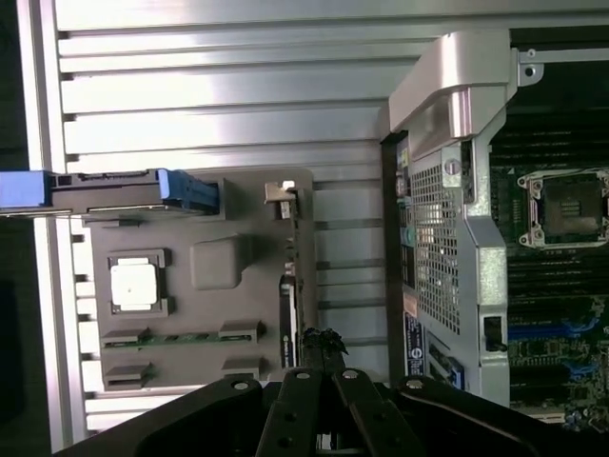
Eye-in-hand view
Q: Depth estimate for point <56, 387>, please.
A: roughly 0.374 metres
Q: Guess how far the gpu seen at <287, 318> is from the lens.
A: roughly 0.295 metres
Q: the depth at point <511, 41>?
A: roughly 0.202 metres
Q: Work out how far the tray seen at <243, 206> is from the camera's viewpoint.
A: roughly 0.366 metres
Q: which of point <517, 389> and point <517, 58> does the camera see from farther away
A: point <517, 389>
Q: what is distance of point <468, 60> to the camera
A: roughly 0.203 metres
Q: distance camera point <354, 98>
A: roughly 0.369 metres
